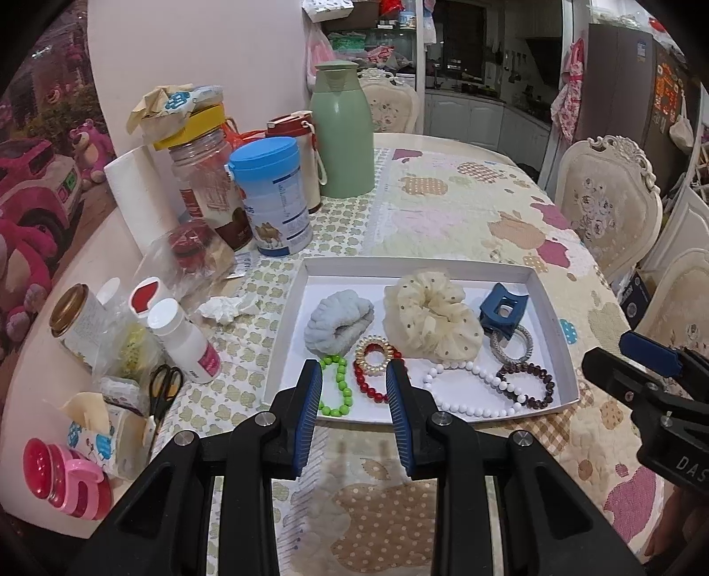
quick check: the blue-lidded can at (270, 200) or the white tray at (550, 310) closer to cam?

The white tray is nearer the lens.

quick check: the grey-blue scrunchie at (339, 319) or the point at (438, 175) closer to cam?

The grey-blue scrunchie at (339, 319) is nearer the lens.

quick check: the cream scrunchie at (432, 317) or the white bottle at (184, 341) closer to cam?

The white bottle is nearer the lens.

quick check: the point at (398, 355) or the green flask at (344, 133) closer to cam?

The point at (398, 355) is nearer the lens.

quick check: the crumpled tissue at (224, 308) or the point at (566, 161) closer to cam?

The crumpled tissue at (224, 308) is nearer the lens.

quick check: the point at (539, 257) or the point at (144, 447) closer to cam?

The point at (144, 447) is nearer the lens.

